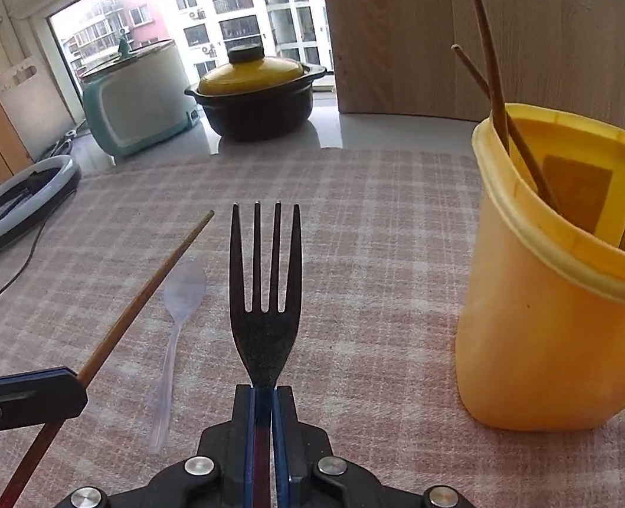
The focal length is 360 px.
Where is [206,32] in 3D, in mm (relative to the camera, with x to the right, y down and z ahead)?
(-178, -425, 571)

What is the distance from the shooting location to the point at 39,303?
27.7 cm

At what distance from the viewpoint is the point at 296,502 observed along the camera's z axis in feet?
0.212

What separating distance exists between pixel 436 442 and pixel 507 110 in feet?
0.561

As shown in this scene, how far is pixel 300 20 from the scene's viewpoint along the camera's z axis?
1.795 feet

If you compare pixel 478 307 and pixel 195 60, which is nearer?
pixel 478 307

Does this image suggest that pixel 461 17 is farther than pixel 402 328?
Yes

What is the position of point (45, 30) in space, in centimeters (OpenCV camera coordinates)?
(-54.1, -52.1, 51.9)

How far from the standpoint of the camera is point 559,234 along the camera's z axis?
8.4cm

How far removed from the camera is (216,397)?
201 mm

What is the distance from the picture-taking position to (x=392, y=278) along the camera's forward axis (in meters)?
0.259

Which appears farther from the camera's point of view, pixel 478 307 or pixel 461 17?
pixel 461 17

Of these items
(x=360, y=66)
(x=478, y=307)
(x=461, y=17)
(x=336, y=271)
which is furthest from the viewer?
(x=360, y=66)

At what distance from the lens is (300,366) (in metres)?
0.213

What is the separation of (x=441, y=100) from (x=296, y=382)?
46.0 centimetres

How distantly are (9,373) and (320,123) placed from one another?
47.8 cm

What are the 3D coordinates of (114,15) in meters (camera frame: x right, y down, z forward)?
(-0.366, -0.501, 0.536)

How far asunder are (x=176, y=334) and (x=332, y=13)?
0.461 meters

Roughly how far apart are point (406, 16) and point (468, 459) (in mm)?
506

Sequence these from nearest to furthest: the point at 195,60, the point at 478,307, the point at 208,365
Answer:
the point at 478,307
the point at 208,365
the point at 195,60

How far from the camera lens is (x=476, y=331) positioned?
0.161 meters

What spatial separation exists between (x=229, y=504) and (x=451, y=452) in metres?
0.148

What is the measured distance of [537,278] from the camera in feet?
0.324
